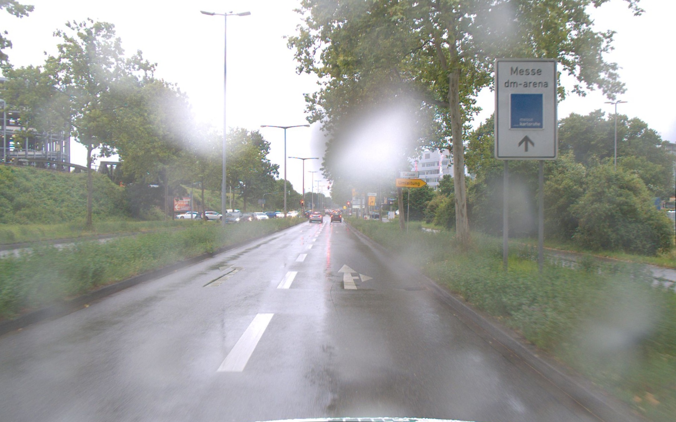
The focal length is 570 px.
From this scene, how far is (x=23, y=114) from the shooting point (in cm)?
2939

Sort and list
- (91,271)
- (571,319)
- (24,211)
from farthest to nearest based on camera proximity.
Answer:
(24,211), (91,271), (571,319)

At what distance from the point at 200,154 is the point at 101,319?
37285mm

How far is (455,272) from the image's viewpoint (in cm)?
1058

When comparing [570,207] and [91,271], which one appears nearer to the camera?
[91,271]

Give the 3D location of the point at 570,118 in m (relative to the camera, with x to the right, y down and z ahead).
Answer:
(3.75, -1.41, 9.38)

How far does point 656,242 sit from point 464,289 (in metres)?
15.0

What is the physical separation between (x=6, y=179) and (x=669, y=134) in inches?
2175

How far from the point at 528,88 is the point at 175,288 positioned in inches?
294

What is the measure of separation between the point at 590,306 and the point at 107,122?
28.7 meters

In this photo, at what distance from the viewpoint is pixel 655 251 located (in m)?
21.7

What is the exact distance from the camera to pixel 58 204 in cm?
5702

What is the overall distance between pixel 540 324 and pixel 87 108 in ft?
96.3

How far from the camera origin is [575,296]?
6.43m

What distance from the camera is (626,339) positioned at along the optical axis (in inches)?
223

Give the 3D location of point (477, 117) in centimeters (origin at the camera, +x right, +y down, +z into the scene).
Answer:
(240, -153, 1019)

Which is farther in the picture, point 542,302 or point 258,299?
point 258,299

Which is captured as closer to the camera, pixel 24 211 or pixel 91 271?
pixel 91 271

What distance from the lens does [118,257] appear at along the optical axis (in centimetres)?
1188

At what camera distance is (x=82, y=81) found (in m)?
33.8

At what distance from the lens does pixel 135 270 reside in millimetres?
11807

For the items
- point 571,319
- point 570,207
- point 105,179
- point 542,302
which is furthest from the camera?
point 105,179

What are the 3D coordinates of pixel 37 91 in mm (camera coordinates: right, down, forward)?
(-15842, -5700, 29385)
